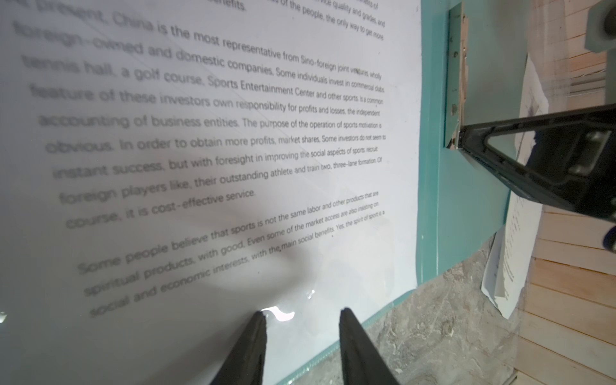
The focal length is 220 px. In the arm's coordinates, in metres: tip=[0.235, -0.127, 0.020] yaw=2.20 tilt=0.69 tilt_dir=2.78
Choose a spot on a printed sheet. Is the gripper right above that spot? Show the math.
Printed sheet: pixel (233, 133)
Going straight down, the gripper lands at: (284, 307)
Offset right in the picture ~ -0.024 m
Offset up in the picture ~ 0.074 m
Picture right, in the arm's axes = (cos(yaw), sin(yaw)) = (cos(2.20), sin(2.20)) = (-0.589, 0.808)
Picture up, in the arm's axes = (-sin(yaw), cos(yaw)) = (-0.808, -0.589)
Move = offset right * picture right + offset up * picture up = -0.024 * (-0.589, 0.808) + 0.074 * (-0.808, -0.589) = (-0.046, -0.063) m
New position = tip + move = (0.235, -0.127) + (-0.046, -0.063) = (0.189, -0.190) m
Distance to move = sqrt((-0.046)**2 + (-0.063)**2) = 0.078 m
Lined up (within 0.02 m)? 0.078 >= 0.02, so no
